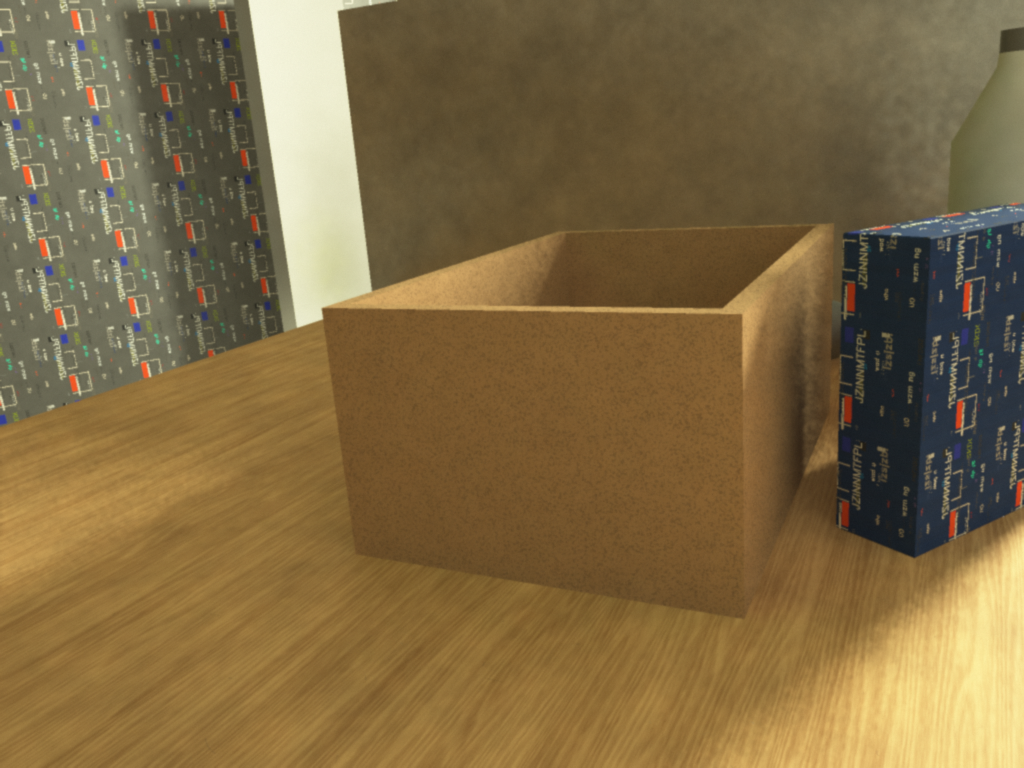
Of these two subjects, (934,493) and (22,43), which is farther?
(22,43)

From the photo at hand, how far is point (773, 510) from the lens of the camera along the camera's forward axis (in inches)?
21.46

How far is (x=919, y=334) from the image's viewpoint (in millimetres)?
491

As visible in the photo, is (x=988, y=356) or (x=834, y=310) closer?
(x=988, y=356)

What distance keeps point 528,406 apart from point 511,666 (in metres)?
0.14

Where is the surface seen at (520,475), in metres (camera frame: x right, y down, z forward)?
(0.005, 0.054, 0.514)

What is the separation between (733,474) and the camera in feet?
1.50

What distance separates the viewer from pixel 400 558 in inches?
22.59

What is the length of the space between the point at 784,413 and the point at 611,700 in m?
0.24

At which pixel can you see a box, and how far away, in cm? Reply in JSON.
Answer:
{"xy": [931, 378], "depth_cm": 49.8}

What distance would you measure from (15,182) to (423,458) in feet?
9.91

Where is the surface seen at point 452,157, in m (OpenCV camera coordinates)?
(-0.098, -0.373, 1.436)

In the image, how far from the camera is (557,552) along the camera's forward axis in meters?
0.52

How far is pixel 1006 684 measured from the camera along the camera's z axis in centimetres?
40.6

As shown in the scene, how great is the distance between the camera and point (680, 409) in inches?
18.06

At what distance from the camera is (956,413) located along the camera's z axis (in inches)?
20.39

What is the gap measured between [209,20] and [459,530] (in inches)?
125.57

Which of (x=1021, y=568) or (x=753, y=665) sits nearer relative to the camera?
(x=753, y=665)
